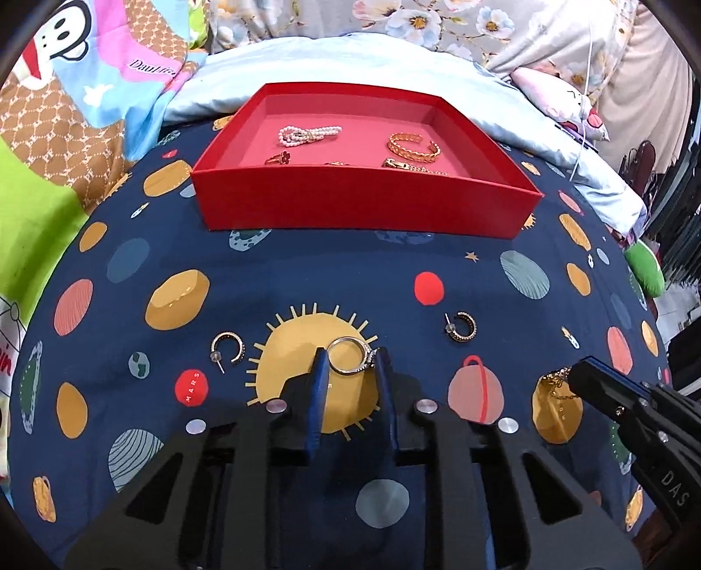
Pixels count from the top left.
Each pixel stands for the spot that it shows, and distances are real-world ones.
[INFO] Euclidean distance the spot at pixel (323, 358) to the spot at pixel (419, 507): 8.5cm
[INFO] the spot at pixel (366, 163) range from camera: 23.7cm
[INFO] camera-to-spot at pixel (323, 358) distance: 11.4cm
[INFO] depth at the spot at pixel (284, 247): 16.5cm
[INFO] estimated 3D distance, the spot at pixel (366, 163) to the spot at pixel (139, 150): 30.7cm
